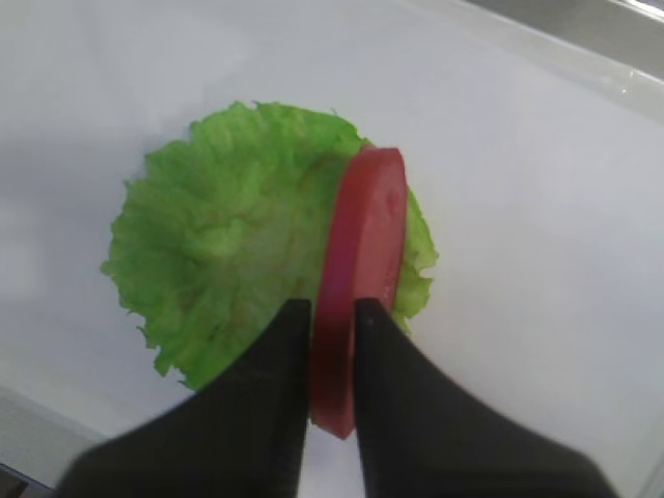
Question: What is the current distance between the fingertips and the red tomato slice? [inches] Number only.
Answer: 1.0

